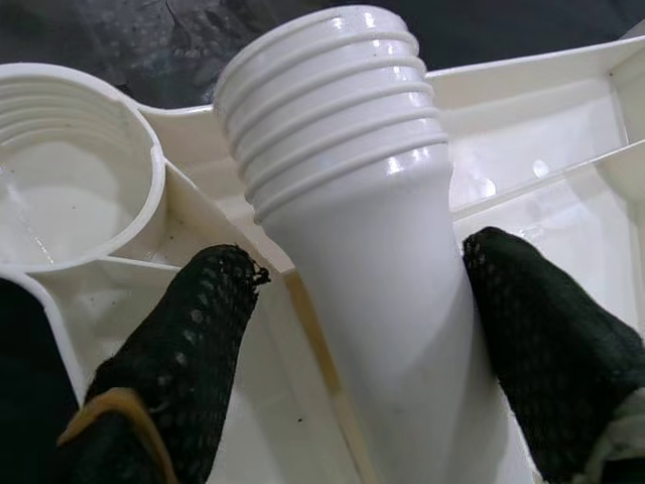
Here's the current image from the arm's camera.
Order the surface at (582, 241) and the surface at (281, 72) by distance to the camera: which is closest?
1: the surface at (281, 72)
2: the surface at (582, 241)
1: the surface at (281, 72)

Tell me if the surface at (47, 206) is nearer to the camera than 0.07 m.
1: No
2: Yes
1: No

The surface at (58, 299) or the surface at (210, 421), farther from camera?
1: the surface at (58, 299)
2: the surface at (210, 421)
1: the surface at (58, 299)

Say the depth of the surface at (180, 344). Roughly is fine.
0.06 m

